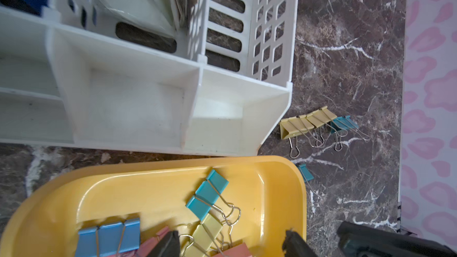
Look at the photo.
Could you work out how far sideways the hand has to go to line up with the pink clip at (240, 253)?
0.4 inches right, roughly.
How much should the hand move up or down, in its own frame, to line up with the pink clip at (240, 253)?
Shift 5.2 inches down.
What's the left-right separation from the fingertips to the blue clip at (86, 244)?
I'd say 5.2 inches left.
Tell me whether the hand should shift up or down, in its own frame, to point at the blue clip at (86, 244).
The gripper should go down.
